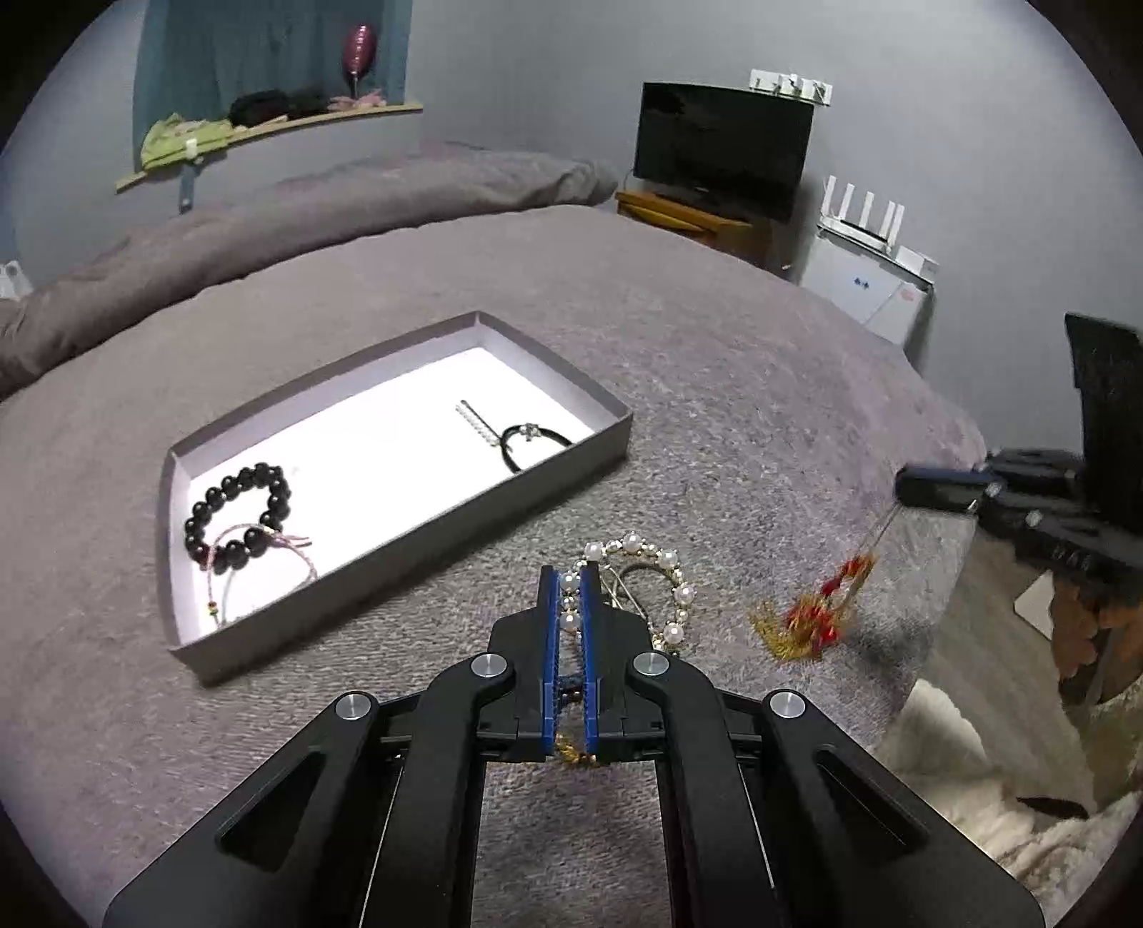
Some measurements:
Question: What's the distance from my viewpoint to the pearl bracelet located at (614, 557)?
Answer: 22.7 cm

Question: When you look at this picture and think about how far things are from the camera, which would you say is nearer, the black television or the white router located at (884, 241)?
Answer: The white router

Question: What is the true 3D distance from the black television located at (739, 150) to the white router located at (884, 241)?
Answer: 55.8 cm

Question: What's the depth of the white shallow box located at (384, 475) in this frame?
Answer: 26.2 cm

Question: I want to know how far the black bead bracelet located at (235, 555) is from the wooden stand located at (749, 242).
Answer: 155.8 cm

